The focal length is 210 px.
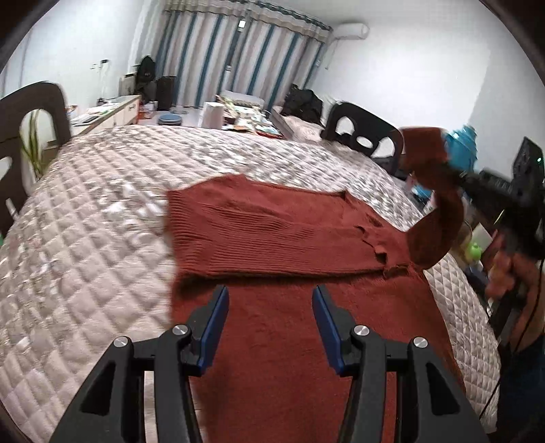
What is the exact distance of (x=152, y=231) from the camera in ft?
0.645

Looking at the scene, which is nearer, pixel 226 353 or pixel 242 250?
pixel 226 353

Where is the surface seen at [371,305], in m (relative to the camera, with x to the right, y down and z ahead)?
(0.111, 0.077, 0.198)

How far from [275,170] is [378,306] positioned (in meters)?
0.284

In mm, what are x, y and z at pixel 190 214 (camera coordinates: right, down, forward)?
(-79, -20, 200)

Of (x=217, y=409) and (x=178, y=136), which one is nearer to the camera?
(x=217, y=409)

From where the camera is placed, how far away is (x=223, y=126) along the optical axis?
132.9cm

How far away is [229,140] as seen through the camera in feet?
1.396

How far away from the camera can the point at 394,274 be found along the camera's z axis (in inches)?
9.60

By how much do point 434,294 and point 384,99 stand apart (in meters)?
2.753

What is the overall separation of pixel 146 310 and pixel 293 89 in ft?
11.729

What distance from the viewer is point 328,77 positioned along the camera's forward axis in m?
2.969

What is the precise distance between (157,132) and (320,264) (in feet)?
1.426

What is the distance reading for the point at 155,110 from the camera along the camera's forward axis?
2565 millimetres

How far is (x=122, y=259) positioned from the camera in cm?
16.1

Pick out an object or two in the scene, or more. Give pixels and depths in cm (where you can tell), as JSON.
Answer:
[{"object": "blue flask", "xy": [462, 147]}, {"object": "quilted bed", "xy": [85, 239]}, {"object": "rust-red sweater", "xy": [290, 324], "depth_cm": 16.0}, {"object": "dark chair", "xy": [31, 112]}]

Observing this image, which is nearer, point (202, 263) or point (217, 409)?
point (217, 409)

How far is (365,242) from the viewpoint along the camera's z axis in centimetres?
26.9
